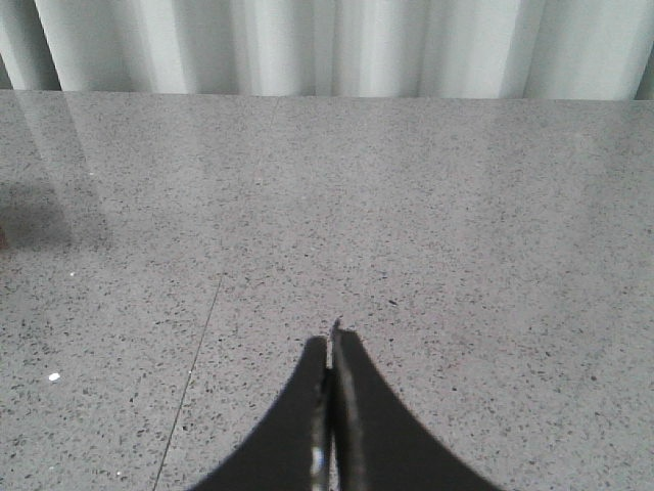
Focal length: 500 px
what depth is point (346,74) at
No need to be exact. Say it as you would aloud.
Sixty-three centimetres
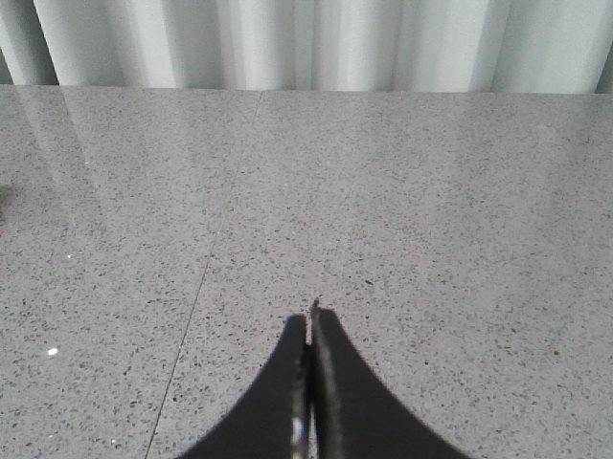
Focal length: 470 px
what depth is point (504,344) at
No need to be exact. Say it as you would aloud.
Thirty centimetres
